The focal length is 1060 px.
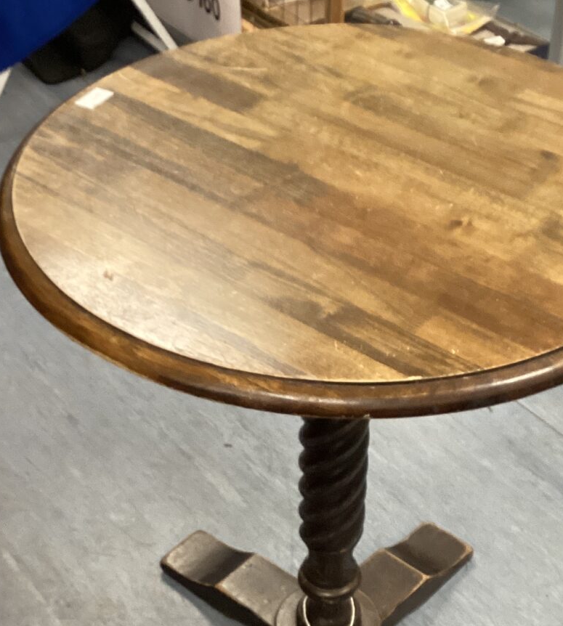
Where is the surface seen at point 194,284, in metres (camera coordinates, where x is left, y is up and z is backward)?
(0.07, 0.02, -0.91)

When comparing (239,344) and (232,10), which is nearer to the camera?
(239,344)

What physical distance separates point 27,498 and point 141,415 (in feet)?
0.84

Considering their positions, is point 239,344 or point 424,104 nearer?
point 239,344

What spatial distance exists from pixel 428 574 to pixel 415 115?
0.71 metres

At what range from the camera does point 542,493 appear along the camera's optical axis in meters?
1.68

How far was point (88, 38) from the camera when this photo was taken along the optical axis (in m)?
2.79

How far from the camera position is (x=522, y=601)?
151 centimetres

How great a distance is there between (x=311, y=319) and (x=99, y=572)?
864mm

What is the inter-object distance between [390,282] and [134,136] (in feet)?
1.17

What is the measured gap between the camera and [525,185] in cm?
101

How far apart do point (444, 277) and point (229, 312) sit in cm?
18

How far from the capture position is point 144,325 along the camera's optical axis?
2.85 feet

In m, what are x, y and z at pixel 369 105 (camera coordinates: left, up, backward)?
(-0.09, 0.22, -1.15)

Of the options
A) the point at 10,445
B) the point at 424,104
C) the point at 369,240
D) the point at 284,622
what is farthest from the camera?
the point at 10,445

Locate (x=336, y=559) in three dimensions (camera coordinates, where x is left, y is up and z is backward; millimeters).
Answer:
(-67, -300, -1270)

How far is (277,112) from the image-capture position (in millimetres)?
1144

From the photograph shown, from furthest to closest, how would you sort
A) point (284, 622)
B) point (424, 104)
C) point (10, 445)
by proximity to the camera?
point (10, 445) > point (284, 622) > point (424, 104)

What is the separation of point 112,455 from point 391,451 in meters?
0.47

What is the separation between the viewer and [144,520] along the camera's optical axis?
166 centimetres

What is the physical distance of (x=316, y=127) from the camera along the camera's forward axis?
1114 mm

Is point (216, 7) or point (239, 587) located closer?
point (239, 587)

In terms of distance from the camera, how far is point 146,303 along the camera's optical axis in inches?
35.1
